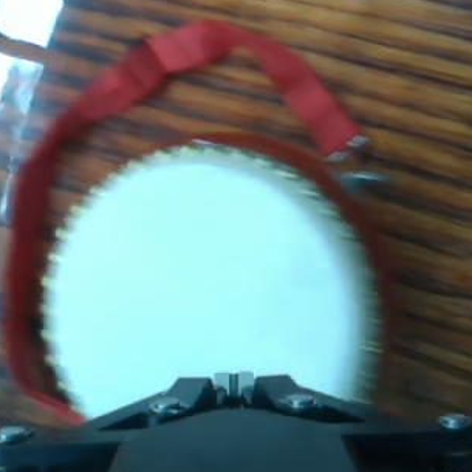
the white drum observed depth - 13.0 inches.
